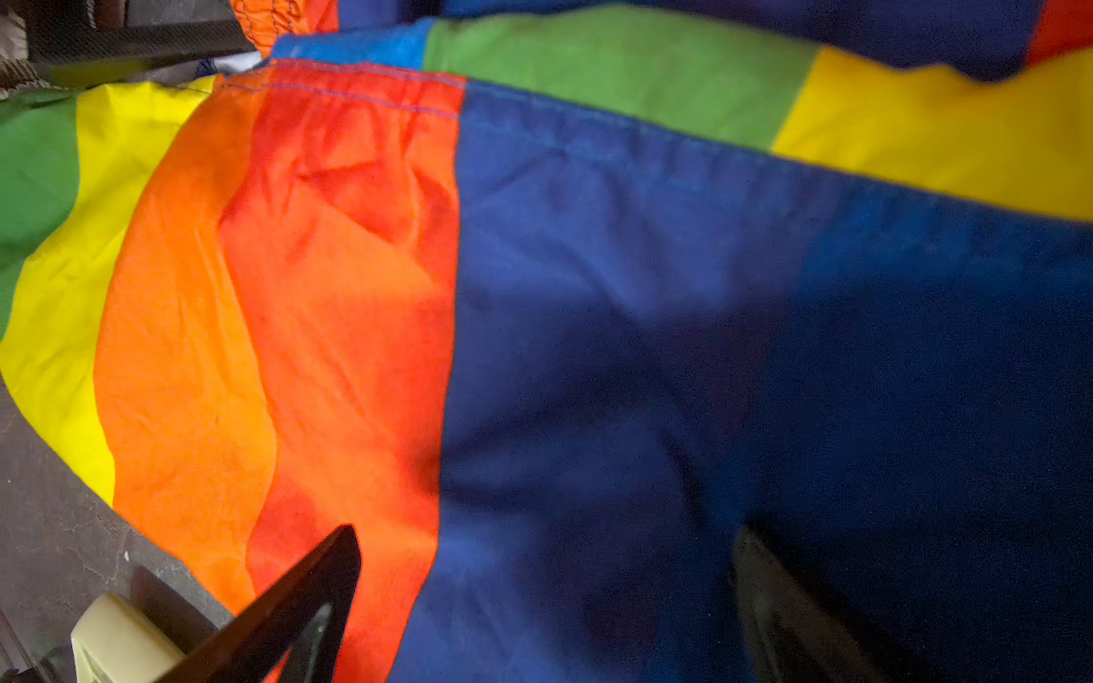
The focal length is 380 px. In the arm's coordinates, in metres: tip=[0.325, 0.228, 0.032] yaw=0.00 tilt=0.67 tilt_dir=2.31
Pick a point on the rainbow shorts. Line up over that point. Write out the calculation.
Rainbow shorts: at (354, 295)
Spot straight below the gripper: (544, 541)
Offset right in the picture ~ -0.050 m
Offset up in the picture ~ 0.060 m
Picture right, in the arm's axes = (cos(yaw), sin(yaw)) = (cos(0.00), sin(0.00)) = (1.000, 0.000)
Picture up, in the arm's axes = (-sin(yaw), cos(yaw)) = (0.000, 1.000)
Move = offset right * picture right + offset up * picture up = -0.050 * (1.000, 0.000) + 0.060 * (0.000, 1.000) = (-0.050, 0.060) m
New position = tip + move = (0.325, 0.228) + (-0.050, 0.060) = (0.275, 0.288) m
Distance to move = sqrt((-0.050)**2 + 0.060**2) = 0.078 m
Lined up to begin with (within 0.02 m)? 0.078 >= 0.02, so no
